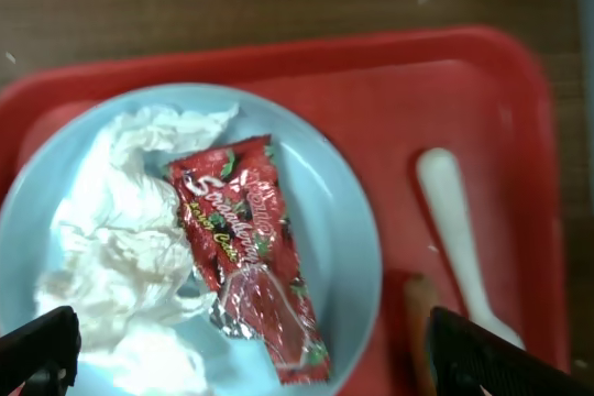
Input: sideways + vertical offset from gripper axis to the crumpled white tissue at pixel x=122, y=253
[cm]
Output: Left by 6.8 cm / down by 3.5 cm.
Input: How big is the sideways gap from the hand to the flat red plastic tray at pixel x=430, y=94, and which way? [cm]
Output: Right by 10.2 cm.
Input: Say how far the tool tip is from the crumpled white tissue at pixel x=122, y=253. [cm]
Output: Roughly 11.4 cm.
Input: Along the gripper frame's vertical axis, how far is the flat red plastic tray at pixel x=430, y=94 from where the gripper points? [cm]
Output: Up by 3.7 cm.
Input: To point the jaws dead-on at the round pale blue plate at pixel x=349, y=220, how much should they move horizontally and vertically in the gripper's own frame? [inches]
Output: Right by 2.1 in / down by 1.0 in.
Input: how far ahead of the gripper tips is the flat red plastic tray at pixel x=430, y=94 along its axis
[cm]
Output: Roughly 13.9 cm.
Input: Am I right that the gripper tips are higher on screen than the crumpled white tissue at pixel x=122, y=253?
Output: No.
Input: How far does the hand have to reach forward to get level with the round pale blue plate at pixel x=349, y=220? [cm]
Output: Roughly 10.1 cm.
